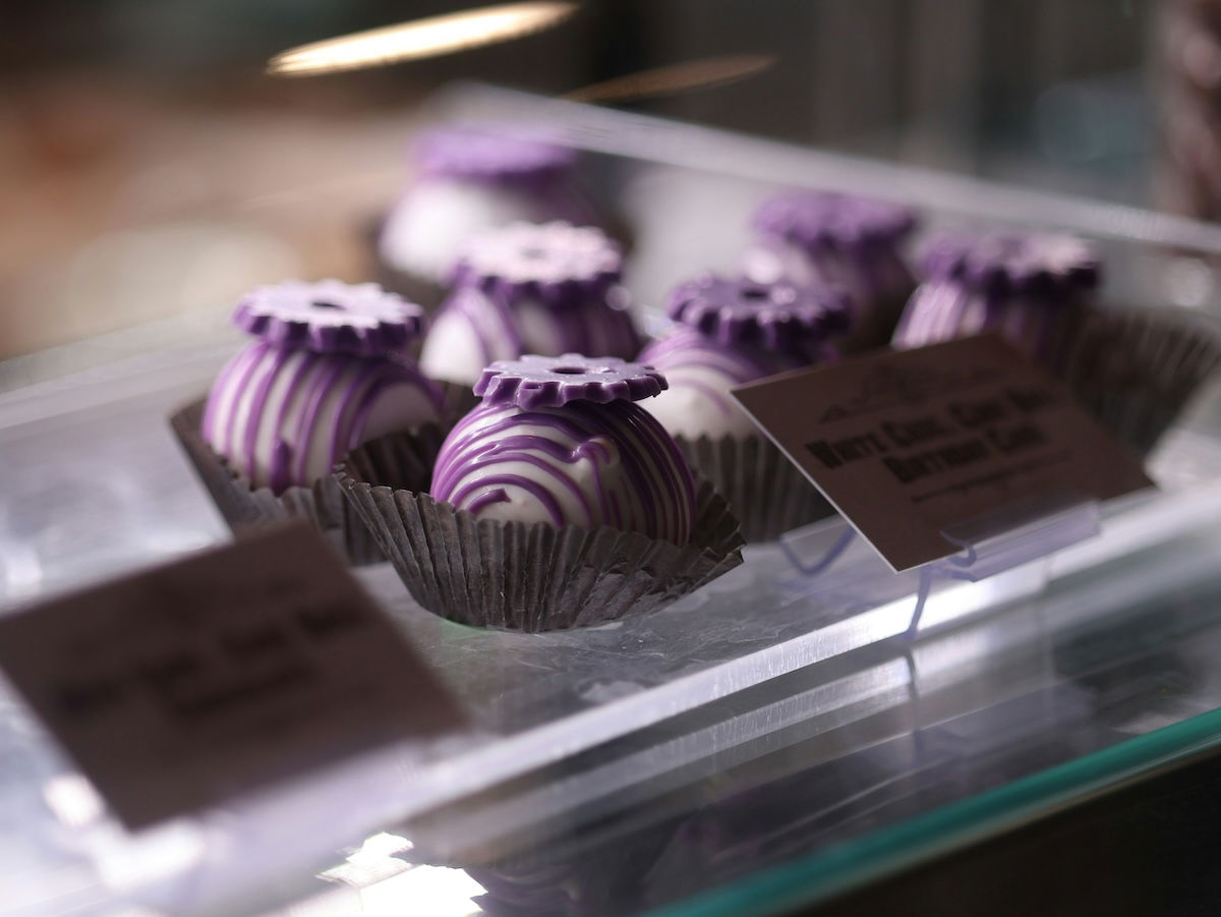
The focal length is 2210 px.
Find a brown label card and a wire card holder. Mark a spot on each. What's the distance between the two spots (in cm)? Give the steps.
Brown label card: at (939, 441), depth: about 37.9 cm
Wire card holder: at (973, 542), depth: about 36.6 cm
Offset across the image: about 1.7 cm
Depth offset = 37.9 - 36.6 = 1.3 cm
Distance = sqrt(offset across the image^2 + depth offset^2) = sqrt(1.7^2 + 1.3^2) = 2.1 cm
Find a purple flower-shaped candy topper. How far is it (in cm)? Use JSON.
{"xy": [331, 317], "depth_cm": 40.3}
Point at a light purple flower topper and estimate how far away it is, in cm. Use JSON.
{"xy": [566, 380], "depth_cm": 36.4}
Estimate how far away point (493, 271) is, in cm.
45.3
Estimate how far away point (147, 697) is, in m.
0.292
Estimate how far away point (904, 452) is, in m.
0.373
